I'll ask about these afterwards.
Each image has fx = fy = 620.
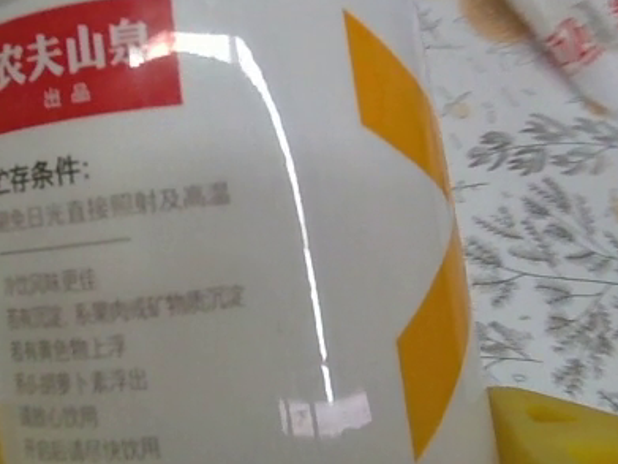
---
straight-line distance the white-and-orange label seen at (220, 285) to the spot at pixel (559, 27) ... 32.1 cm
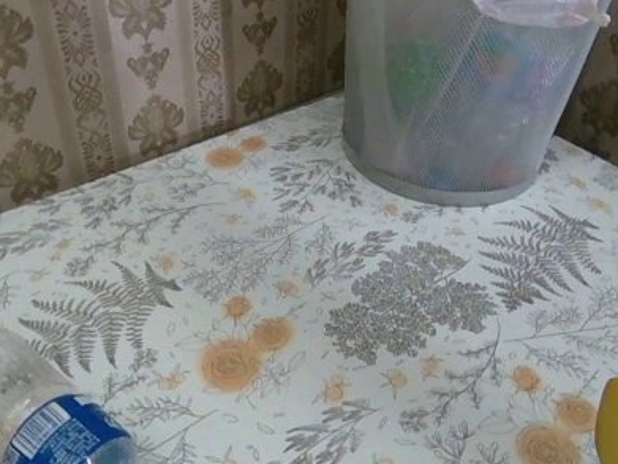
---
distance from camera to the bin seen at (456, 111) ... 53.7 cm
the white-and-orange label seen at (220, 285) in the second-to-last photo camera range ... 5.6 cm
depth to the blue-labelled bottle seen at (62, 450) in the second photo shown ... 33.1 cm
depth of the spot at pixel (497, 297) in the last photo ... 52.1 cm
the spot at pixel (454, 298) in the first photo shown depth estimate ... 6.9 cm
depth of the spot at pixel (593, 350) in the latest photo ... 48.5 cm
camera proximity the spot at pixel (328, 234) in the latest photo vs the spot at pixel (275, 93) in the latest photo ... The spot at pixel (328, 234) in the latest photo
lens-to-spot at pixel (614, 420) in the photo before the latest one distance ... 7.7 cm
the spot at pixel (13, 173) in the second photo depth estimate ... 57.3 cm
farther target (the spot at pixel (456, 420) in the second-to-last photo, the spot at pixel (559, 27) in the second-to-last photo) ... The spot at pixel (559, 27) in the second-to-last photo
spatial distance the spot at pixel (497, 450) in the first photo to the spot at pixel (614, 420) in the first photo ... 1.5 cm
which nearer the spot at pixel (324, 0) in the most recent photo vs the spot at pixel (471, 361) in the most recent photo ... The spot at pixel (471, 361) in the most recent photo
